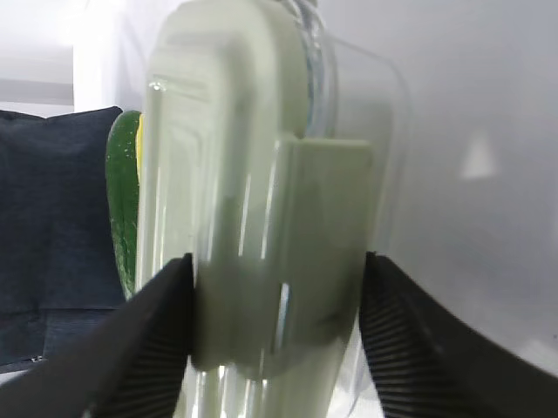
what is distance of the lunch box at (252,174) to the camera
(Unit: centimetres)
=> Somewhere near 9.1 cm.
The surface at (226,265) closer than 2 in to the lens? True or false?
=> False.
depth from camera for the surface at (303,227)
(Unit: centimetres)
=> Roughly 9.1 cm.
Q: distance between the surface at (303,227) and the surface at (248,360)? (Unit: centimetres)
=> Roughly 3.5 cm in a straight line.
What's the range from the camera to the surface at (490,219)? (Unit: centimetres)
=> About 10.6 cm.
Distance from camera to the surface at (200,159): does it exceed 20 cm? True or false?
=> False.
